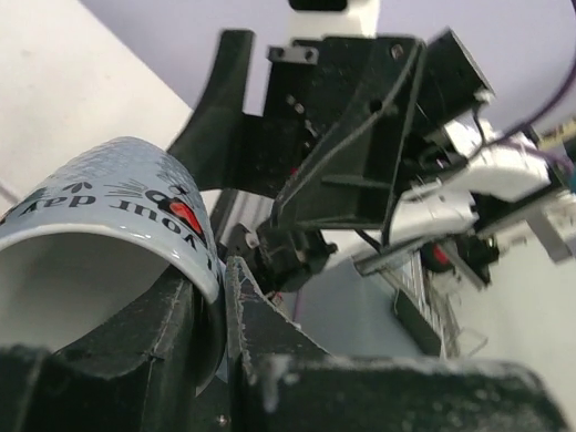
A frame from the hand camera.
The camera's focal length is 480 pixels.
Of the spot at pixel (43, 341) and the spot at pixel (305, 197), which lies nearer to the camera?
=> The spot at pixel (43, 341).
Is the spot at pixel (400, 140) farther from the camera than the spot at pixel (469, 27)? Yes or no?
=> No.
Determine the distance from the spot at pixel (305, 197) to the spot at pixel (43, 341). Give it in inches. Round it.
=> About 5in.
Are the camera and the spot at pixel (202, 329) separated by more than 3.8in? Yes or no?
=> Yes.
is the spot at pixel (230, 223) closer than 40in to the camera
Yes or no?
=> Yes.
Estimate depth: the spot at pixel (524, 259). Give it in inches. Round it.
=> About 120in.
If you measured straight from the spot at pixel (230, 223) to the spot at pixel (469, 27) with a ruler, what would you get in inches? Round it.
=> About 18in.
